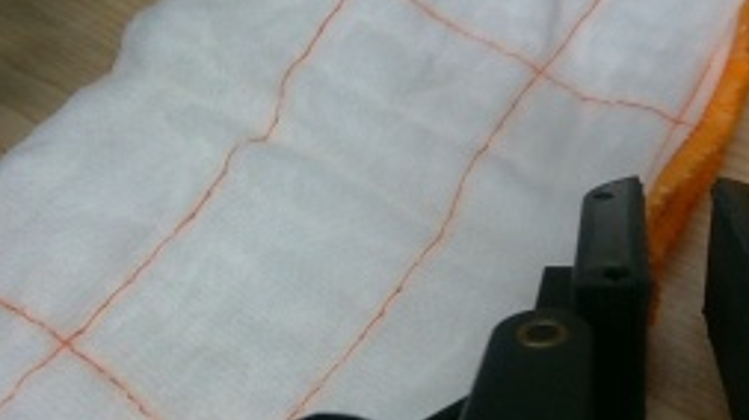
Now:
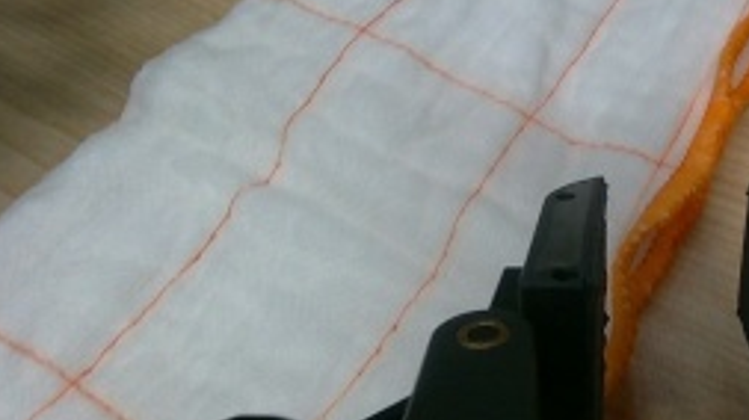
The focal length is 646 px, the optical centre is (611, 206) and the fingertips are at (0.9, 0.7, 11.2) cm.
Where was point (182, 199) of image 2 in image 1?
[176, 155]
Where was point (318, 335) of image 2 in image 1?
[319, 297]
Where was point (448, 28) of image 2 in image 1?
out of view
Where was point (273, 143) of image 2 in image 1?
[271, 97]
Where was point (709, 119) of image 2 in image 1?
[727, 77]
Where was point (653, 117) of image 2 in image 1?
[669, 74]
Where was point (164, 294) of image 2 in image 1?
[158, 252]
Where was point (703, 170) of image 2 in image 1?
[723, 128]
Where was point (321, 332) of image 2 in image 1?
[322, 294]
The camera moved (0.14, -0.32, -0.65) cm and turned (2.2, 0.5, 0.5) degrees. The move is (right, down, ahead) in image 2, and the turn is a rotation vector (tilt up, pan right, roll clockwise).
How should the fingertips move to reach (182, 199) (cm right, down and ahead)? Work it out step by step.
Match in image 1: (176, 155)
Lens distortion: small
With the camera's turn undone = (176, 155) rotated by (-2.2, -0.5, -0.5) degrees = (168, 184)
Shift in y = 184 − 199 = -15 px
Pixels from centre = 184 − 206 = -22 px
Depth = (focal length × move down − pixels from centre × move ahead) / shift = (646 × (-0.32) − (-22) × (-0.65)) / (-15) = (-206.72 − 14.3) / (-15) = -221.02 / (-15) = 14.7 cm
Right of the camera = (x − centre x) × depth / focal length = (182 − 611) × 14.7 / 646 = -9.8 cm
Down from the camera = (y − centre y) × depth / focal length = (199 − 206) × 14.7 / 646 = -0.2 cm
Offset = (right, down, depth) − fingertips = (-9.8, -0.2, 14.7) − (0.9, 0.7, 11.2) = (-10.7, -0.9, 3.5) cm
Is that point where the fingertips would close? no
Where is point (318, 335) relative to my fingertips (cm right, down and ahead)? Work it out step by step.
Match in image 1: (319, 297)
Lens distortion: small
With the camera's turn undone = (319, 297) rotated by (-2.2, -0.5, -0.5) degrees = (311, 325)
Shift in y = 325 − 335 = -10 px
Pixels from centre = 325 − 206 = 119 px
Depth = (focal length × move down − pixels from centre × move ahead) / shift = (646 × (-0.32) − 119 × (-0.65)) / (-10) = (-206.72 − (-77.35)) / (-10) = -129.37 / (-10) = 12.9 cm
Right of the camera = (x − centre x) × depth / focal length = (318 − 611) × 12.9 / 646 = -5.9 cm
Down from the camera = (y − centre y) × depth / focal length = (335 − 206) × 12.9 / 646 = 2.6 cm
Offset = (right, down, depth) − fingertips = (-5.9, 2.6, 12.9) − (0.9, 0.7, 11.2) = (-6.8, 1.9, 1.7) cm
Is that point where the fingertips would close? no
